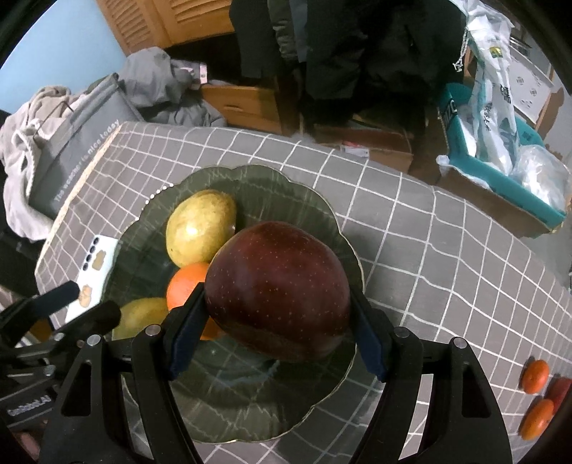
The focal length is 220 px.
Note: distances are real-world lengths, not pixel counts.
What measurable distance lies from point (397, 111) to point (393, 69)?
0.28 m

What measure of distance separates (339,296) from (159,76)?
2.392ft

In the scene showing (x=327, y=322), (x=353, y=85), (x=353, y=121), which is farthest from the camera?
(x=353, y=121)

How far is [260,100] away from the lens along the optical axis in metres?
0.61

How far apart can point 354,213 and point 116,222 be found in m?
0.33

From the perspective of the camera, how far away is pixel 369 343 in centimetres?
7.3

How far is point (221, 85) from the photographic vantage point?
2.134ft

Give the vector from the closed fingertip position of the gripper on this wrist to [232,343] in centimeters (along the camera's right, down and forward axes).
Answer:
(-4.1, 6.4, 4.7)

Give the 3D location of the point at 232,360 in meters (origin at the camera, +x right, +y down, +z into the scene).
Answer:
(-0.040, 0.115, 0.170)

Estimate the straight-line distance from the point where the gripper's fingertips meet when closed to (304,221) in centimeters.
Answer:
6.3

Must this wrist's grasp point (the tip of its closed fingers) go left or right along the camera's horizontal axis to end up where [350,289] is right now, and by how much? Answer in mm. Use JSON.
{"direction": "right", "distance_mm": 35}

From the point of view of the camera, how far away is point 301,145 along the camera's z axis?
235 mm

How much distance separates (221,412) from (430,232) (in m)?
0.25

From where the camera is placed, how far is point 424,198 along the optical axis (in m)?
0.18

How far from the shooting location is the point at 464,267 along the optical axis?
0.15 meters

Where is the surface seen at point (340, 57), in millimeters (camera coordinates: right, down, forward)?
(110, -300, 282)

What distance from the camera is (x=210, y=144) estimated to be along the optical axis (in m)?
0.27

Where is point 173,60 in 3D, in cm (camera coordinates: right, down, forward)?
(-38.8, -64.4, 57.7)

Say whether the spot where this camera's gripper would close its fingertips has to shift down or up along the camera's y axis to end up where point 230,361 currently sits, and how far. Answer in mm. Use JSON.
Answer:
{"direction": "down", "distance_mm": 80}

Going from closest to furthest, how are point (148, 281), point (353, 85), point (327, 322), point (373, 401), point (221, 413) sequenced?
point (327, 322) < point (373, 401) < point (221, 413) < point (148, 281) < point (353, 85)

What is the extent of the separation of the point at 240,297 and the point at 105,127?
50.8 cm

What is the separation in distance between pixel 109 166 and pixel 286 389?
17.48 inches

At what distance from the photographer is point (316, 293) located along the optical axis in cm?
8.0

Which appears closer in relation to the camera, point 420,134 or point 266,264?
point 266,264

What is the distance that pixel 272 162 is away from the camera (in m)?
0.23

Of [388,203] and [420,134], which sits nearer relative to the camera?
[388,203]

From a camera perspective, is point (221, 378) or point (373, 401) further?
point (221, 378)
